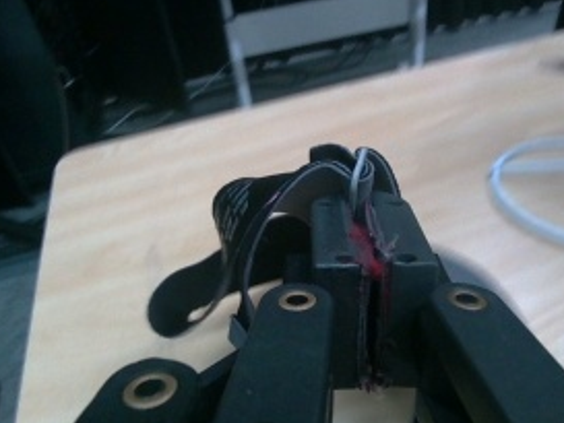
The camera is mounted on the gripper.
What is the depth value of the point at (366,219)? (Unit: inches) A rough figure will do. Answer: Roughly 4 in.
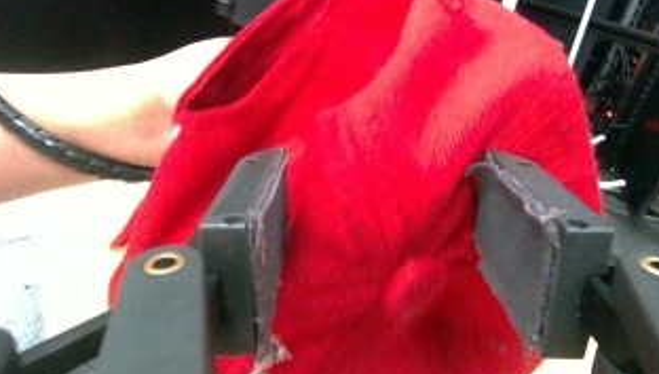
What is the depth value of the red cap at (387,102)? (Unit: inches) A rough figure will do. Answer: Roughly 5 in.
